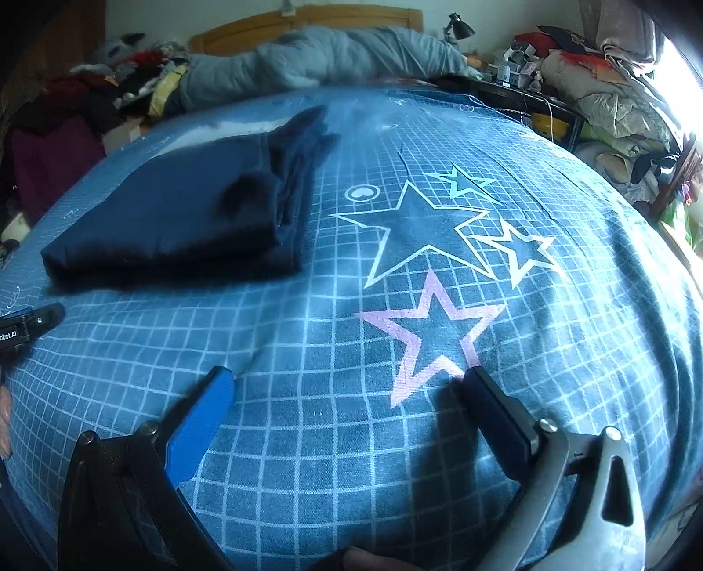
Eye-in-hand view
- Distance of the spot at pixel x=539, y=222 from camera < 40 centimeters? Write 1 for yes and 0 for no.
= 1
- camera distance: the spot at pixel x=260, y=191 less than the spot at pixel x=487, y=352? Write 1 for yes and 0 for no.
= 0
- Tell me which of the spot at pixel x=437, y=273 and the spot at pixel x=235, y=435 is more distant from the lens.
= spot at pixel x=437, y=273
